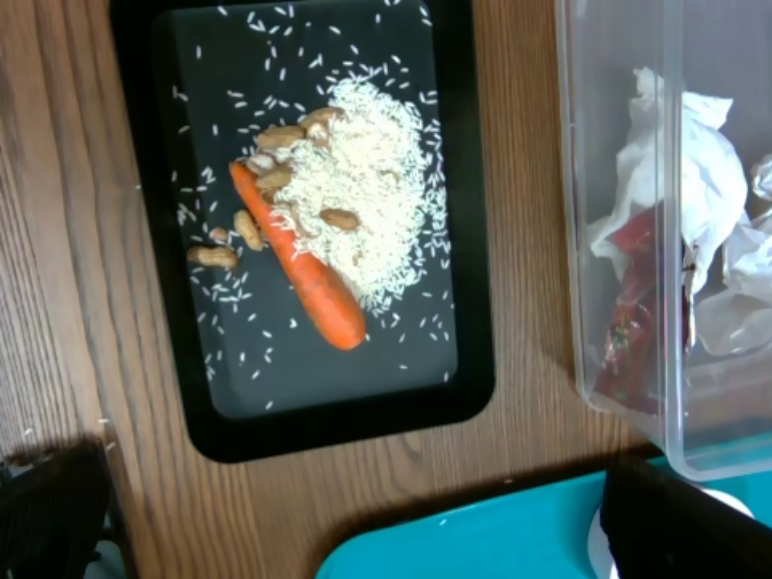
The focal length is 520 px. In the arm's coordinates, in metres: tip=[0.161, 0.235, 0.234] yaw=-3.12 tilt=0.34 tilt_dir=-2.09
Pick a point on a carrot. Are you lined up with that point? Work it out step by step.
Carrot: pixel (332, 307)
Spot straight below the gripper: (287, 283)
Gap right in the image: about 0.025 m
Gap up in the image: about -0.013 m
Image right, in the arm's axes = (cos(yaw), sin(yaw)) = (cos(-3.12), sin(-3.12)) = (-1.000, -0.022)
Image up, in the arm's axes = (-sin(yaw), cos(yaw)) = (0.022, -1.000)
Move = gap right * image right + gap up * image up = 0.025 * (-1.000, -0.022) + (-0.013) * (0.022, -1.000) = (-0.025, 0.012) m
New position = tip + move = (0.161, 0.235) + (-0.025, 0.012) = (0.136, 0.247) m
Length of the move = sqrt((-0.025)^2 + 0.012^2) = 0.028 m
Lined up (within 0.02 m)? 0.028 >= 0.02, so no
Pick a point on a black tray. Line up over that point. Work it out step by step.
Black tray: pixel (328, 396)
Spot straight below the gripper: (287, 283)
Gap right in the image: about 0.026 m
Gap up in the image: about -0.077 m
Image right, in the arm's axes = (cos(yaw), sin(yaw)) = (cos(-3.12), sin(-3.12)) = (-1.000, -0.022)
Image up, in the arm's axes = (-sin(yaw), cos(yaw)) = (0.022, -1.000)
Move = gap right * image right + gap up * image up = 0.026 * (-1.000, -0.022) + (-0.077) * (0.022, -1.000) = (-0.028, 0.076) m
New position = tip + move = (0.161, 0.235) + (-0.028, 0.076) = (0.133, 0.311) m
Length of the move = sqrt((-0.028)^2 + 0.076^2) = 0.081 m
Lined up to begin with (within 0.02 m)? 0.081 >= 0.02, so no
